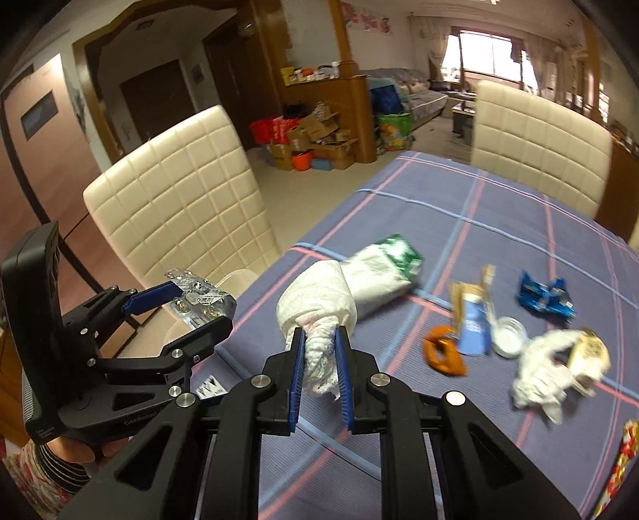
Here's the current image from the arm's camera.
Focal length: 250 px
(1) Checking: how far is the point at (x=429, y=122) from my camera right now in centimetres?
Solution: Roughly 301 centimeters
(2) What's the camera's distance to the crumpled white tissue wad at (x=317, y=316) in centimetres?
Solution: Roughly 12 centimeters
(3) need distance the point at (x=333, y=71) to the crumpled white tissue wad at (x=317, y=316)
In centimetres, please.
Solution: Roughly 247 centimeters
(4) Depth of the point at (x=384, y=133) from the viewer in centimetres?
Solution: Roughly 223 centimeters
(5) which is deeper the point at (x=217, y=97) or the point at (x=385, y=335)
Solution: The point at (x=217, y=97)
